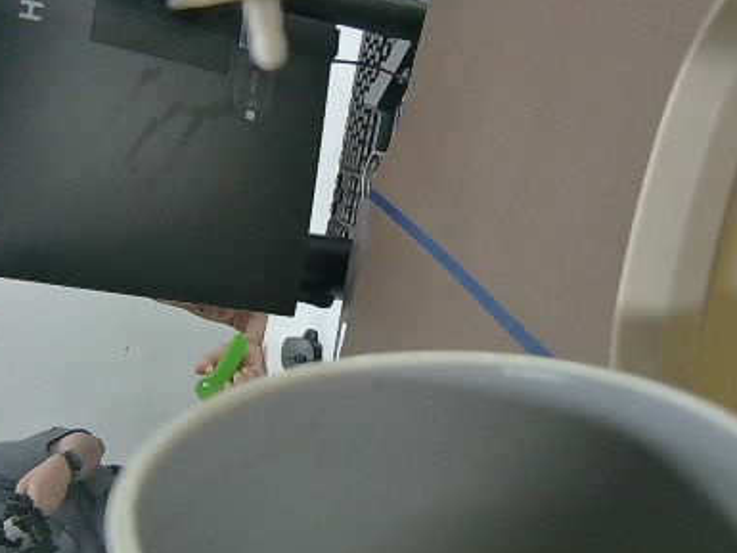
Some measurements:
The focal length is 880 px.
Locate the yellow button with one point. I don't see a yellow button.
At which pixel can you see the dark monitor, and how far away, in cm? (144, 56), 77.2 centimetres
